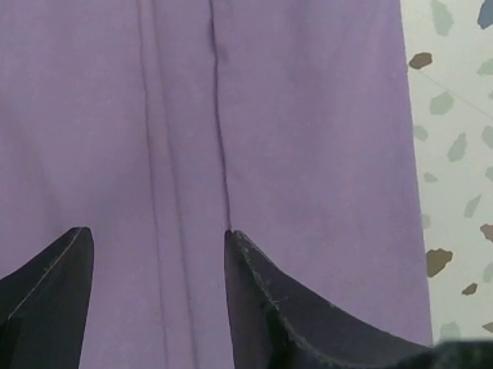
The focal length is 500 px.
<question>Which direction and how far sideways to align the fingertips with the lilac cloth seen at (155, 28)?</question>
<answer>Left: 5 mm</answer>
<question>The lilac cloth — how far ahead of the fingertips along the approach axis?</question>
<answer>128 mm</answer>
